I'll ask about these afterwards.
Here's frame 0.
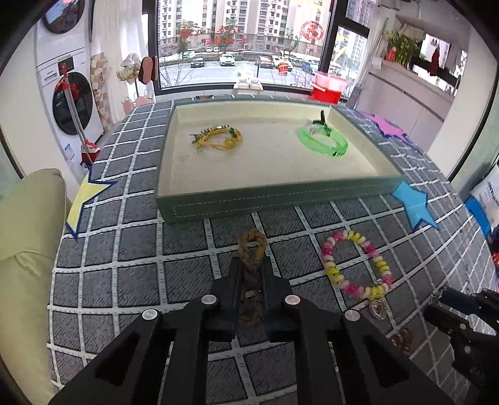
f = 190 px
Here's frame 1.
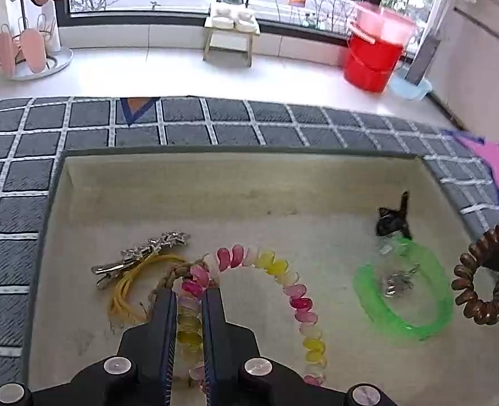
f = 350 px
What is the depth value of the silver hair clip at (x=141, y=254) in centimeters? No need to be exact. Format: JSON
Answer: {"estimate_cm": 18}
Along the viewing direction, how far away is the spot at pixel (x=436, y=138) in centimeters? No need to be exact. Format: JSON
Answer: {"estimate_cm": 39}
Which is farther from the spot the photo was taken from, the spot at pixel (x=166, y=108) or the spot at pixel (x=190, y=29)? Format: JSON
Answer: {"estimate": "spot at pixel (x=190, y=29)"}
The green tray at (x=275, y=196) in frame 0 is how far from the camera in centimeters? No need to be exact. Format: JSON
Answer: {"estimate_cm": 16}
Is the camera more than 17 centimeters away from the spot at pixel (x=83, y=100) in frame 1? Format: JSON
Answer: {"estimate": true}
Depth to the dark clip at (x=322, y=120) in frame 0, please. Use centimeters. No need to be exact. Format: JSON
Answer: {"estimate_cm": 27}
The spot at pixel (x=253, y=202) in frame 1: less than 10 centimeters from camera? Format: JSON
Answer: {"estimate": false}
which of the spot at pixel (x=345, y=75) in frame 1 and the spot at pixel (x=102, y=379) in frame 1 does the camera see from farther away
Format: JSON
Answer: {"estimate": "spot at pixel (x=345, y=75) in frame 1"}
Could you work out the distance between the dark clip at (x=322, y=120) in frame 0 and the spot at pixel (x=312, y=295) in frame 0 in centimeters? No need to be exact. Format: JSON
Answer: {"estimate_cm": 27}
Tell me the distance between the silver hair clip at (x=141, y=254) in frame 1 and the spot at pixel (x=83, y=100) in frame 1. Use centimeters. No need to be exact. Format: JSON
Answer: {"estimate_cm": 19}
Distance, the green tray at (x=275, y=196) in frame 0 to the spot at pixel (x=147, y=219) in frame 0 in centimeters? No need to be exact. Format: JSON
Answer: {"estimate_cm": 12}
